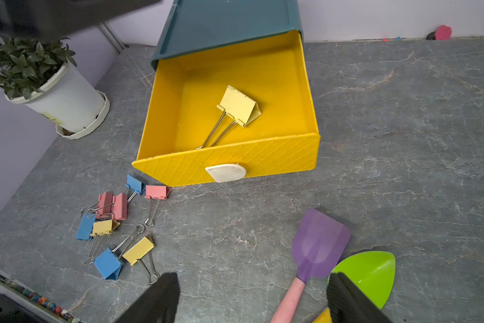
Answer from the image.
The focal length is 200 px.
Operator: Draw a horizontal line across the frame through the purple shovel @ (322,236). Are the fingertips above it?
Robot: No.
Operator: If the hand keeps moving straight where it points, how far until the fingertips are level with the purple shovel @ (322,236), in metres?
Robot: Approx. 0.180 m.
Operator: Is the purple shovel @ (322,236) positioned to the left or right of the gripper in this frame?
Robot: From what I can see, right.
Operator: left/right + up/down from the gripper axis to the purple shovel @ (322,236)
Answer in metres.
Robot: Shift 0.111 m to the right and 0.140 m down.
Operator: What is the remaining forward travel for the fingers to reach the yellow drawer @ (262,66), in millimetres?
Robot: About 267 mm, forward only.
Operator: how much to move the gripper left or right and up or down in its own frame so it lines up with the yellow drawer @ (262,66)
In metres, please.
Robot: The sideways and vertical offset from the gripper's axis to the yellow drawer @ (262,66) is 0.015 m to the right and 0.082 m up.
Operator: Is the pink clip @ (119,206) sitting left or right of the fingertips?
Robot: The answer is left.
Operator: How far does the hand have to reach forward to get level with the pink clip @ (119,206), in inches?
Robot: Around 11.0 in forward.
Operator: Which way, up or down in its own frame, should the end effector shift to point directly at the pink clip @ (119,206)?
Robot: To aim directly at the pink clip @ (119,206), the end effector must shift, in its own frame, down.
